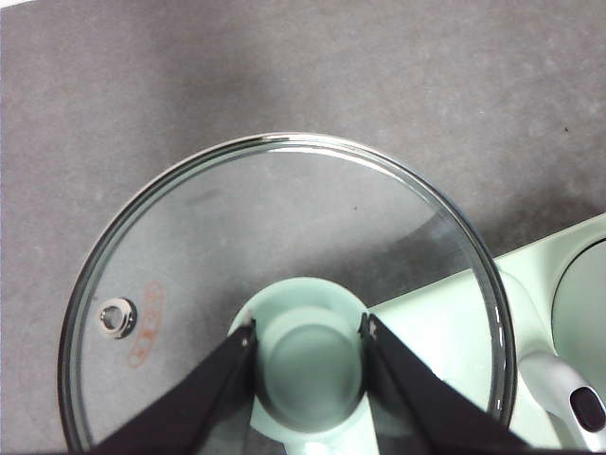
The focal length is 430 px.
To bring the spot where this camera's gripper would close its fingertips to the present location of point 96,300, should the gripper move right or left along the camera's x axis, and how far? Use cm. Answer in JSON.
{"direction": "left", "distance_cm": 7.0}

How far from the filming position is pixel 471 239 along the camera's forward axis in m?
0.16

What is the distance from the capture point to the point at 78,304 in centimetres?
13.9

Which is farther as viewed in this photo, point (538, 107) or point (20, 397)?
point (538, 107)

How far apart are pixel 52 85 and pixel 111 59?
0.185 ft

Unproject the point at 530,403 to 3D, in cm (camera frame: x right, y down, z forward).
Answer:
(14.1, 11.2, 27.6)

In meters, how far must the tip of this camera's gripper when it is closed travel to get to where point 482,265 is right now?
0.07

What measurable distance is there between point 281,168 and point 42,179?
0.20 metres

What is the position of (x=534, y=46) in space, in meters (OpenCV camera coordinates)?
(0.227, -0.183, 0.437)

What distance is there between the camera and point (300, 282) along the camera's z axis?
11.6 cm

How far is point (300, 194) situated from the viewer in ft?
1.24

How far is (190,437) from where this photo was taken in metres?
0.07

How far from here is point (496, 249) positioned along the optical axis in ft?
1.28

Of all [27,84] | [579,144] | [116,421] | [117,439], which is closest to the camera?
[117,439]

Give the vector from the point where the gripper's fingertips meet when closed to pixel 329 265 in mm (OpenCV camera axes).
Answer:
(16, 3, 250)

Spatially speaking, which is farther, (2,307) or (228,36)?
(228,36)

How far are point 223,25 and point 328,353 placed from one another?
1.294ft

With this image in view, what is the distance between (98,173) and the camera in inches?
14.75

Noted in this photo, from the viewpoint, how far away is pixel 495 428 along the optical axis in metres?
0.07

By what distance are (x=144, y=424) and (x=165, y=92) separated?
37.3 cm

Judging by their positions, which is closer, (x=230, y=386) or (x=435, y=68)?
(x=230, y=386)

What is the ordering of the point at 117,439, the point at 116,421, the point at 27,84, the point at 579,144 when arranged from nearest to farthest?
the point at 117,439 → the point at 116,421 → the point at 27,84 → the point at 579,144

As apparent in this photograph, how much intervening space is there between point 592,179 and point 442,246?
0.547 ft

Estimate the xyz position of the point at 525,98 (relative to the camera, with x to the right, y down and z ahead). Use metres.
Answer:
(0.210, -0.127, 0.424)

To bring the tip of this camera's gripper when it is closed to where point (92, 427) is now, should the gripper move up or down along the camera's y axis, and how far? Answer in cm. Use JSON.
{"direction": "down", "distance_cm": 3.4}

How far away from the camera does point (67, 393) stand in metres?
0.13

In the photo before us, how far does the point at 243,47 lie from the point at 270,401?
0.38 meters
